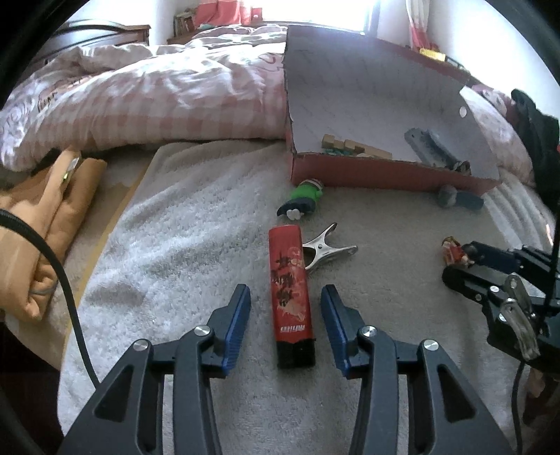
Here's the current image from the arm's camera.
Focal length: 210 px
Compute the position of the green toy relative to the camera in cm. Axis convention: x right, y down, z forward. (1.5, -2.7, 15.6)
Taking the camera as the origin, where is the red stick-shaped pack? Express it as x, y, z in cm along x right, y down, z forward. (0.2, 2.2, 11.3)
